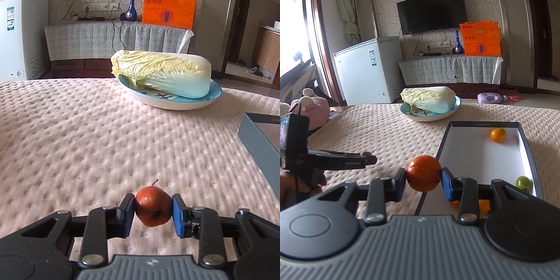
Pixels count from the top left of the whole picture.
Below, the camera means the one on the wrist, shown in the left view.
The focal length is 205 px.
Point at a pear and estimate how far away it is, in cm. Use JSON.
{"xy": [153, 207], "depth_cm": 13.7}
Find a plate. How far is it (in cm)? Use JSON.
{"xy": [170, 102], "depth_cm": 31.2}
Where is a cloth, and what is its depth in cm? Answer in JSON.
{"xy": [72, 143], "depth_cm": 25.3}
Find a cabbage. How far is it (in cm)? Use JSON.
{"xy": [165, 72], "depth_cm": 34.4}
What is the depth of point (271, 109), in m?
0.42
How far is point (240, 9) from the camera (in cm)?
248.7
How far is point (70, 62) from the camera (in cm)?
153.0
